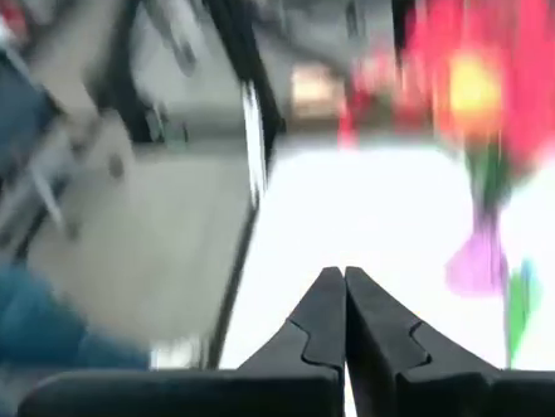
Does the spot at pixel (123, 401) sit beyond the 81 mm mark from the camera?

Nope

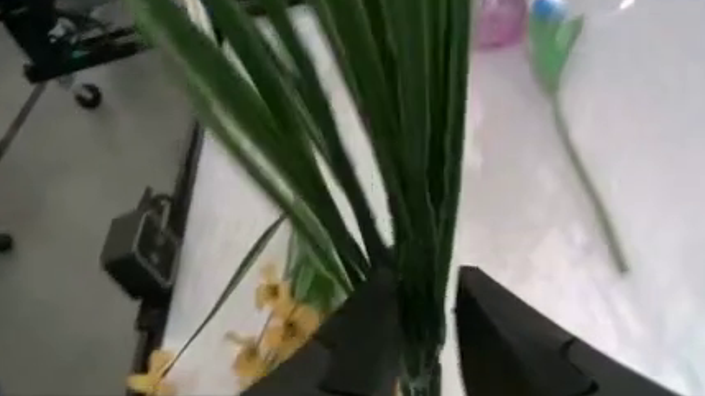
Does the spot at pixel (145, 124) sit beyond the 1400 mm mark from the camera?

Yep

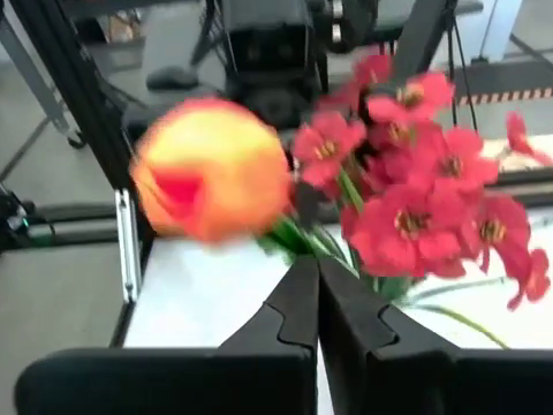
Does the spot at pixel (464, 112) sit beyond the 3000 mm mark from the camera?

Nope

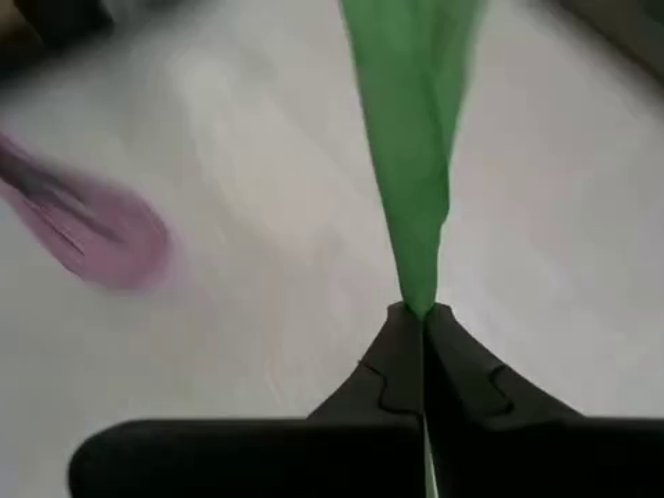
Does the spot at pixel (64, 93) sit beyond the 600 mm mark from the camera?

Nope

